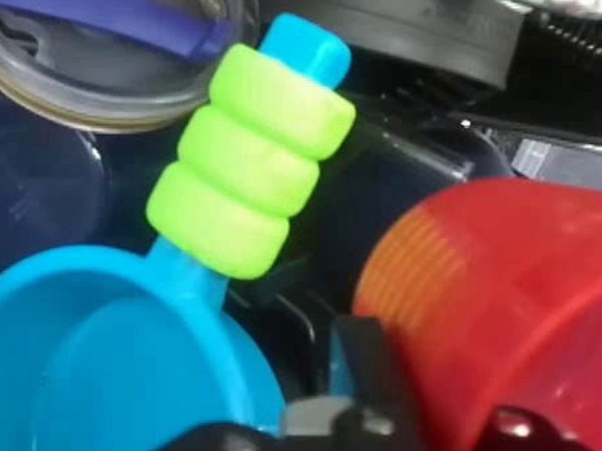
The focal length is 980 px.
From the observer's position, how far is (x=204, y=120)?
0.251 m

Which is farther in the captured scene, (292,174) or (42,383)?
(42,383)

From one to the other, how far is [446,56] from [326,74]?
1.50 inches

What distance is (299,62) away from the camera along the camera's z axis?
24.8cm

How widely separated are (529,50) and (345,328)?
232mm

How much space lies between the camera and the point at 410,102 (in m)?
0.305

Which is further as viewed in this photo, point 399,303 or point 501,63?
point 501,63

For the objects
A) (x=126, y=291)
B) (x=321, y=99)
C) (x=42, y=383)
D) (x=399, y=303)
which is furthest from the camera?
(x=42, y=383)

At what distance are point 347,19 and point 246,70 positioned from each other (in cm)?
3.6

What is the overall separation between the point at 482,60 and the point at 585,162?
133mm

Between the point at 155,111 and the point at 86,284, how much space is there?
0.055m

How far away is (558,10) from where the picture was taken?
0.823 ft

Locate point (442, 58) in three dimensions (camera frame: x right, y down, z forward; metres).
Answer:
(0.037, -0.045, 0.268)

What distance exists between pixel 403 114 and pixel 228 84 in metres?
0.076

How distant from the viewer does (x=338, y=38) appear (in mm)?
266

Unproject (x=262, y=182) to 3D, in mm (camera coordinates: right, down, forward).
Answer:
(-10, -11, 244)

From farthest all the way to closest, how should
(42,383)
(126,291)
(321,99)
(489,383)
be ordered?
1. (42,383)
2. (126,291)
3. (321,99)
4. (489,383)

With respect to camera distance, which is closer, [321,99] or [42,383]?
[321,99]

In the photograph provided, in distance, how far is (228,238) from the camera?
0.247 m

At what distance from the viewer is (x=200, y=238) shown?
0.248 m

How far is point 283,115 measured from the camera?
24.3 centimetres

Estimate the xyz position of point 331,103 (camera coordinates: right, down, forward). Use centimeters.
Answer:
(0.7, -3.0, 24.5)

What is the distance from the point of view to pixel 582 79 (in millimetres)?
377
